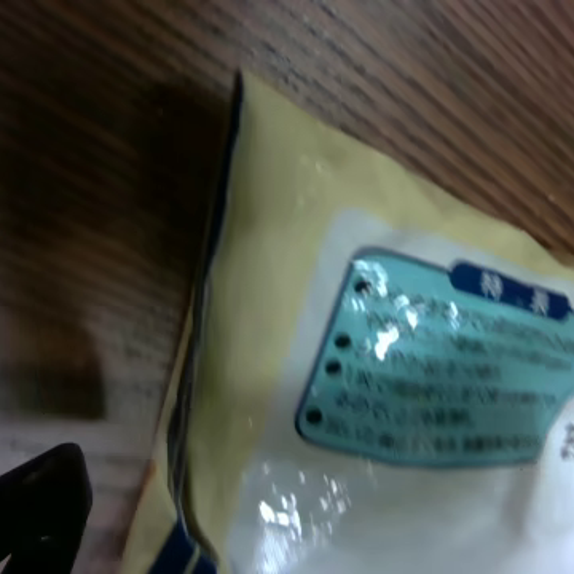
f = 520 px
**Question:** Left of the end effector or right of it, where's the packet @ (421, 361)?
**Answer:** right

**Question:** How far should the fingers shift up or down, in the wrist frame, to be in line with the packet @ (421, 361) (millimetres)? Write numbers in words.
**Answer:** twenty-three millimetres up

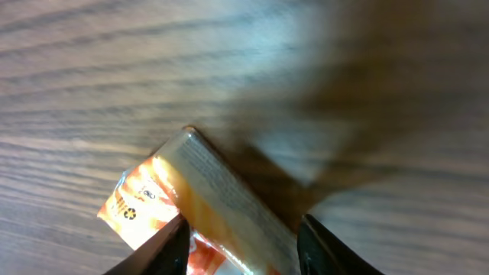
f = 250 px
**Question:** Left of the end effector or right of it, where's the packet @ (182, 182)?
**Answer:** left

**Question:** How far should the fingers shift up or down, in the wrist frame, to be in line with the packet @ (182, 182) (millimetres)? Write numbers in words.
**Answer:** twenty-one millimetres up

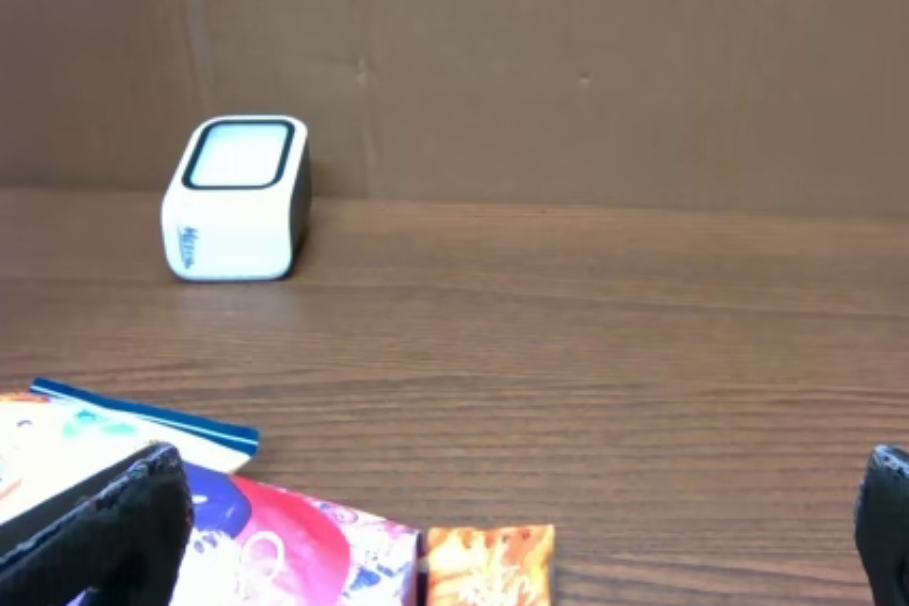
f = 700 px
**Question:** Left of the end effector or right of it, where's the packet @ (489, 564)?
**Answer:** left

**Question:** How far should the fingers shift up or down, in the wrist frame, to be in line with the packet @ (489, 564) (millimetres)? Write numbers in words.
**Answer:** one hundred fifty-three millimetres down

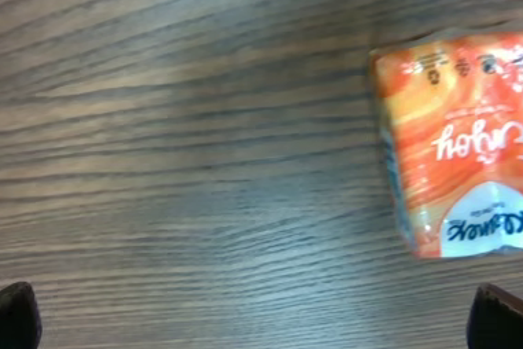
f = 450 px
**Question:** Left of the end effector or right of it, where's the packet @ (464, 84)?
**Answer:** right

**Question:** How far should the fingers shift up or down, in the wrist frame, to be in line with the packet @ (464, 84) (millimetres)? Write numbers in words.
**Answer:** thirty-two millimetres up

